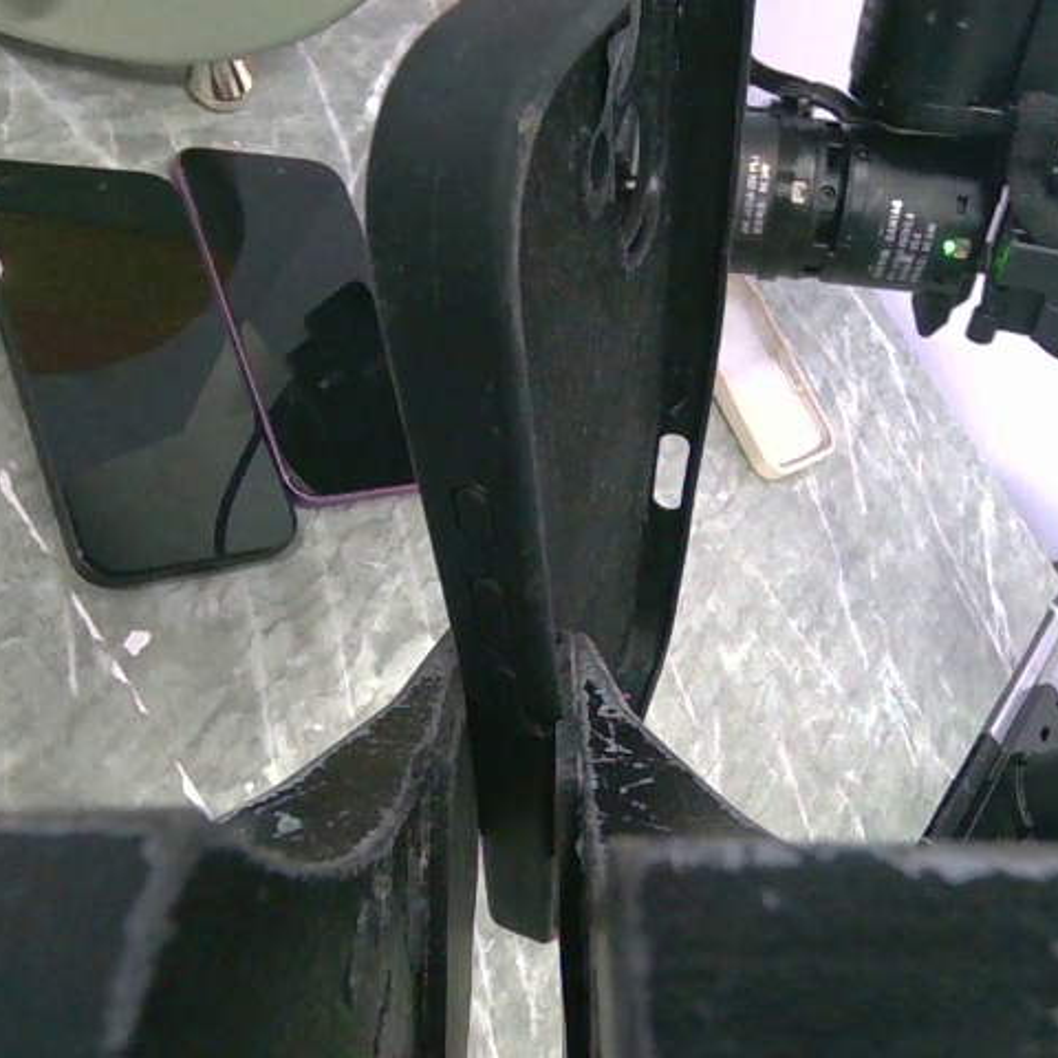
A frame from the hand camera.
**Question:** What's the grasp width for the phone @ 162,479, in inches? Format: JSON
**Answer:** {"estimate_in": 2.9}

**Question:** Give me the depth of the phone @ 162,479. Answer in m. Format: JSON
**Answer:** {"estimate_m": 0.297}

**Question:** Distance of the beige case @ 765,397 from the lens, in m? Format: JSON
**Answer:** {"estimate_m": 0.542}

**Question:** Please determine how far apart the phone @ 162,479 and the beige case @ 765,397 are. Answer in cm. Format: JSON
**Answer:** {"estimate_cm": 34.8}

